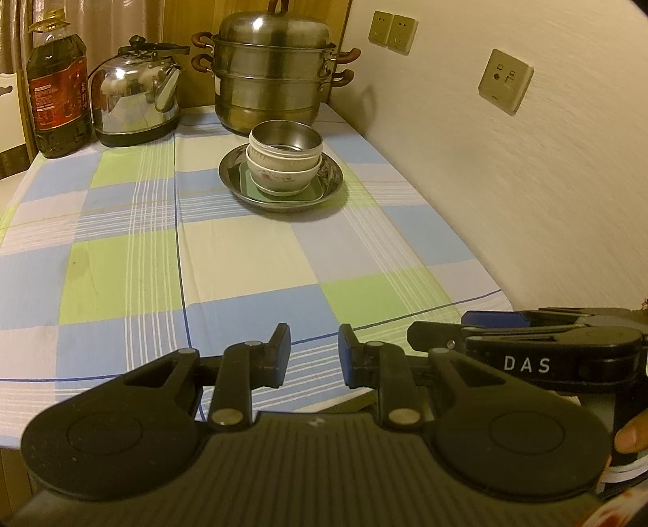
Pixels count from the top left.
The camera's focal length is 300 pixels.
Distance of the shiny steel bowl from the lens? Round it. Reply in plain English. I'd say 19 inches.
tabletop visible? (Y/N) Y.
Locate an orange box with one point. No orange box in view, so I can't say.
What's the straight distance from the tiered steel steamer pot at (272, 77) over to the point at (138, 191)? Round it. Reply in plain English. I get 14 inches.
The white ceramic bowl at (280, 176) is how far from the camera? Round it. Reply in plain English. Somewhere near 17 inches.
